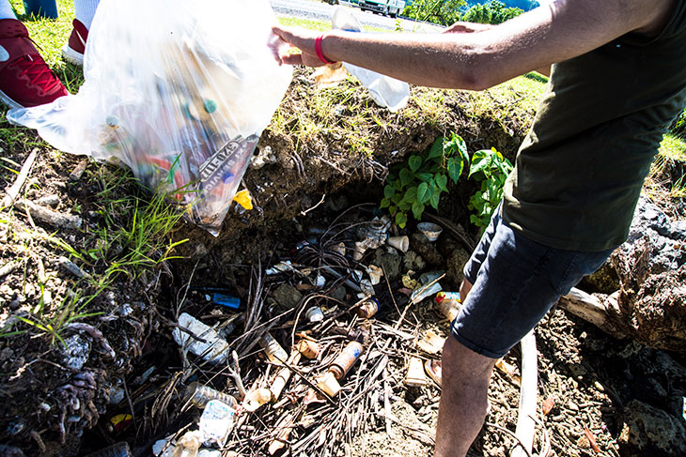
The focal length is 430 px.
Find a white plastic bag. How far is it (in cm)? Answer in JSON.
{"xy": [368, 77], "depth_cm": 144.3}
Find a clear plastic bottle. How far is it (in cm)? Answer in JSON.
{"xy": [206, 395], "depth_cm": 141.0}
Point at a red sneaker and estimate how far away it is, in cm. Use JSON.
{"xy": [75, 43], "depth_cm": 172.2}
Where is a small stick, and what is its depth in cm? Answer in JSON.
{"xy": [387, 405], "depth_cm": 158.5}
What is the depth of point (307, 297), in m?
1.768
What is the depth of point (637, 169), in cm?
106.3
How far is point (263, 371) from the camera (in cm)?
156.5
